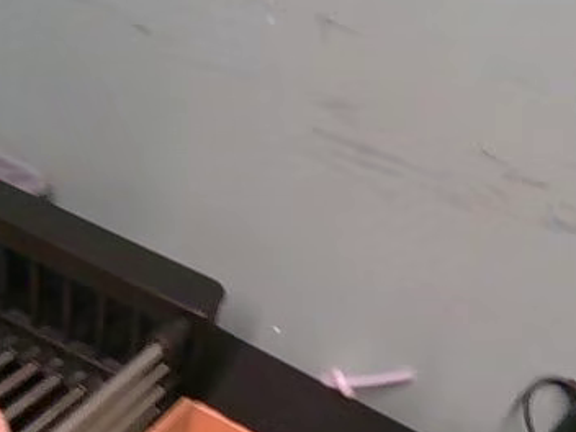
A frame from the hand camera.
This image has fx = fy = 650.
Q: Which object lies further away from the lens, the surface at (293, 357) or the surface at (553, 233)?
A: surface at (293, 357)
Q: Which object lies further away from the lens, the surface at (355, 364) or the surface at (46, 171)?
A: surface at (46, 171)
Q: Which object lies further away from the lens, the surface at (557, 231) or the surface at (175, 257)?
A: surface at (175, 257)
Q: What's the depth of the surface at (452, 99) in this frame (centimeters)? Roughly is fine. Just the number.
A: 34
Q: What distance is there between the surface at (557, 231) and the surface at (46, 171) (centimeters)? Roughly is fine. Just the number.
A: 37
